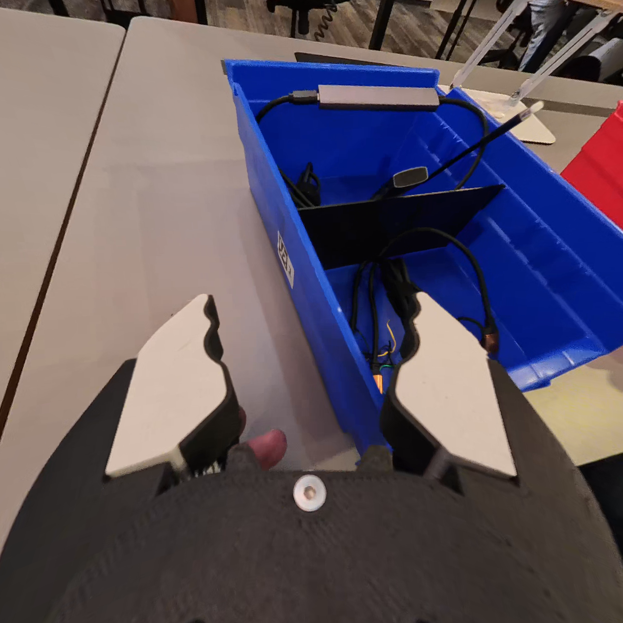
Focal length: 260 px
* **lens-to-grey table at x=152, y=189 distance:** 266 mm.
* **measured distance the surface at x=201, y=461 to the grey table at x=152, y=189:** 291 mm.
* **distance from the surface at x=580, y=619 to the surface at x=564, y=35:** 3569 mm.
